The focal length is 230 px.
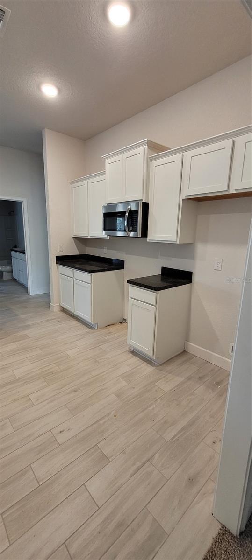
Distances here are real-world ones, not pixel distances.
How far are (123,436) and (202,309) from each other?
1498 millimetres

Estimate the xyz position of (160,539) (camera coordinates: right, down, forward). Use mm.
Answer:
(165, 1238, 1094)

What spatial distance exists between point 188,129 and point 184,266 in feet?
4.80

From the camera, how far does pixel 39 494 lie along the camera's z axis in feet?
4.16

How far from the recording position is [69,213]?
13.2 ft

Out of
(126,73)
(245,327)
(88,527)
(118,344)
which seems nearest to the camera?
(245,327)

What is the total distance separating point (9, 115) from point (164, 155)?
2.34 meters

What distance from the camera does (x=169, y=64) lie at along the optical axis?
211 cm

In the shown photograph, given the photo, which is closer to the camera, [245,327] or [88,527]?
[245,327]

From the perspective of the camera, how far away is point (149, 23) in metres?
1.70

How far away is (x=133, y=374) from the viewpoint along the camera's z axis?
232 cm

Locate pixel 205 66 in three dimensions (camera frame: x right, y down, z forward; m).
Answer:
(0.73, -1.96, 2.10)

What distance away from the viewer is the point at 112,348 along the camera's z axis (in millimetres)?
2828

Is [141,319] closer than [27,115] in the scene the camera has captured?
Yes

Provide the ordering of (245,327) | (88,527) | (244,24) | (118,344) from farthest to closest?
(118,344)
(244,24)
(88,527)
(245,327)

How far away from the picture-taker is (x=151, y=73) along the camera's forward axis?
2.24 meters

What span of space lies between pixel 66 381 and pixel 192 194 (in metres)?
2.15

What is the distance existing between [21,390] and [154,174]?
250 cm

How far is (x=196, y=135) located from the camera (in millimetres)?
2391

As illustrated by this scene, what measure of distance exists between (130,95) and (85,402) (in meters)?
3.23

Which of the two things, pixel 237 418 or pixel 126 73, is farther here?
pixel 126 73

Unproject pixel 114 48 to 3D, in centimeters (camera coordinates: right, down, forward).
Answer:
(-10, -195, 193)

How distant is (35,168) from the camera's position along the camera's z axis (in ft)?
15.8
